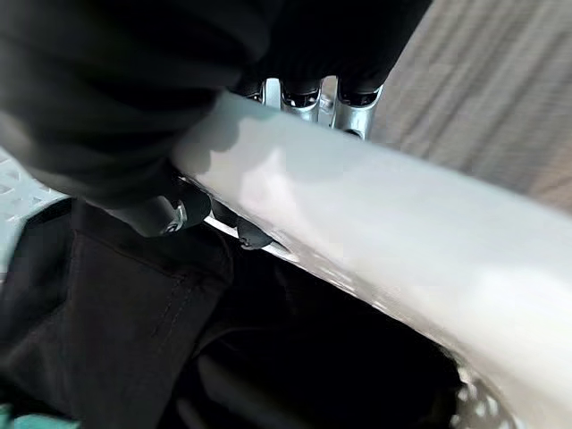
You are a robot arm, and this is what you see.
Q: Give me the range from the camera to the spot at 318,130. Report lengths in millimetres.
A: roughly 68 mm
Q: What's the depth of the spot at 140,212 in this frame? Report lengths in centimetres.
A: roughly 8.8 cm
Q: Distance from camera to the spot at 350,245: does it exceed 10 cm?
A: no
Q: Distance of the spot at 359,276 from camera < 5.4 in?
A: yes
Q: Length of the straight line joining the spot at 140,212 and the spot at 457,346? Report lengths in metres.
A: roughly 0.093 m
